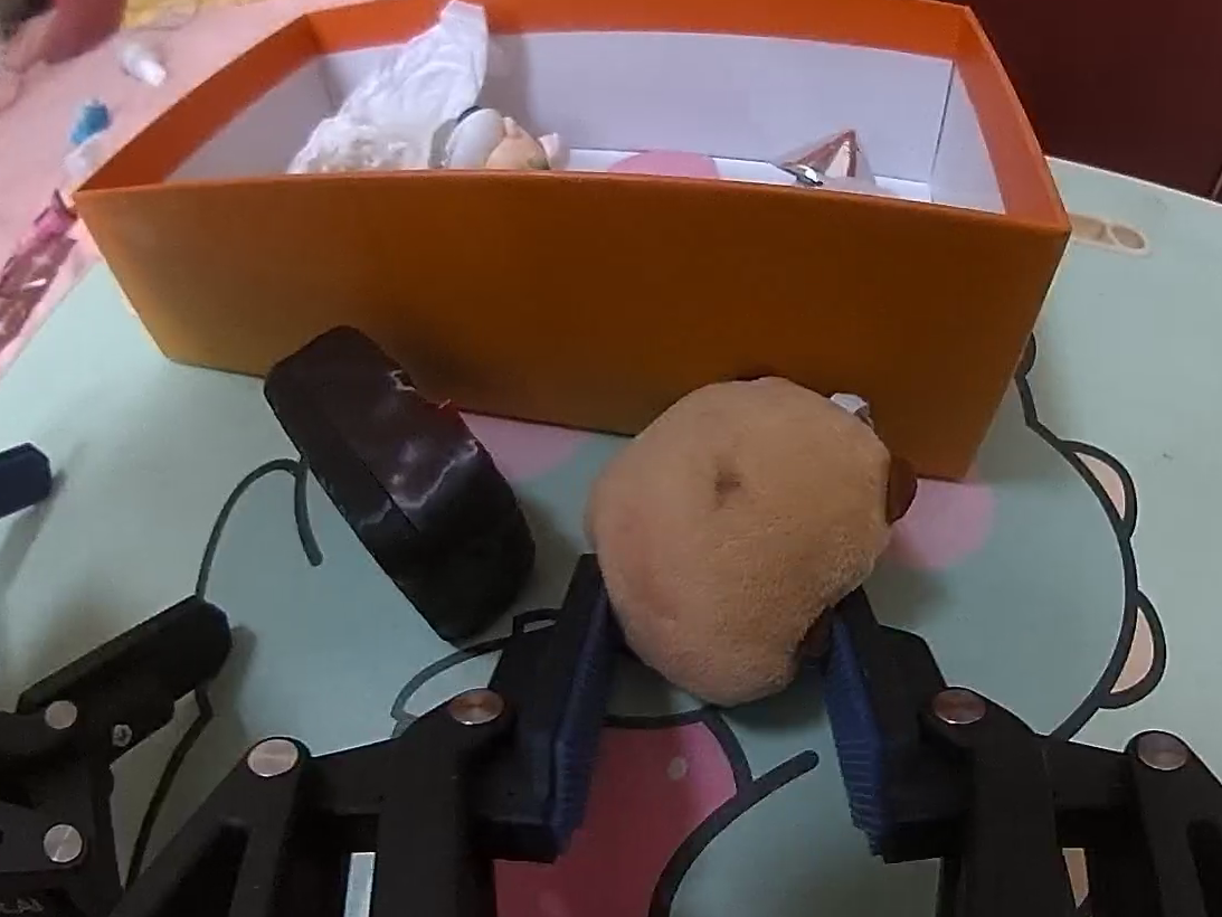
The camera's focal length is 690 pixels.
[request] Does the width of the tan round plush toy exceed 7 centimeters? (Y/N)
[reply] N
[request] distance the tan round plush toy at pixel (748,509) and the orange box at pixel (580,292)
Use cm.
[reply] 5.1 centimeters
